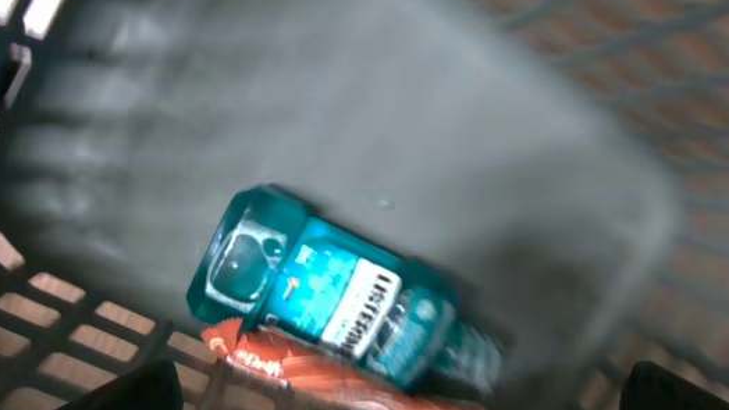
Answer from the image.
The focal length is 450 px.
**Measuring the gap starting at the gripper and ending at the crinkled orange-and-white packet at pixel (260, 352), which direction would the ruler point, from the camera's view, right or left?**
left

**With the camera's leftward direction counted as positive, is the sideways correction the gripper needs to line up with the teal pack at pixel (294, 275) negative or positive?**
positive

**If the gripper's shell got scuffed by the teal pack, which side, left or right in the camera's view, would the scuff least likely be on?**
right

